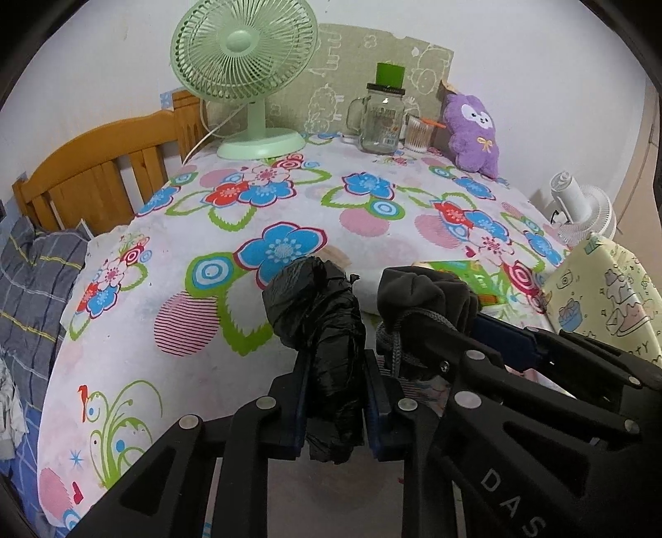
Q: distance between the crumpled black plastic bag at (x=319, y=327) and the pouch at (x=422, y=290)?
4.9 centimetres.
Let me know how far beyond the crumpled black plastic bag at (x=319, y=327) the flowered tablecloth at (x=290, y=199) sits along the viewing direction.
18.4 centimetres.
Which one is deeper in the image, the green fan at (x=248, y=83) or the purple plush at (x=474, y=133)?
The purple plush.
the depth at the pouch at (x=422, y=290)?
11.0 centimetres.
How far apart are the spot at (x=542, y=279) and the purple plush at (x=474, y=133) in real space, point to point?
37.0 centimetres.
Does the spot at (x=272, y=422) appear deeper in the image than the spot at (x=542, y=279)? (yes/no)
No.
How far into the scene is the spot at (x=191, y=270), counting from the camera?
20.1 centimetres.
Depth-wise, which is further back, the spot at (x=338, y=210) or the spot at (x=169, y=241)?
The spot at (x=338, y=210).
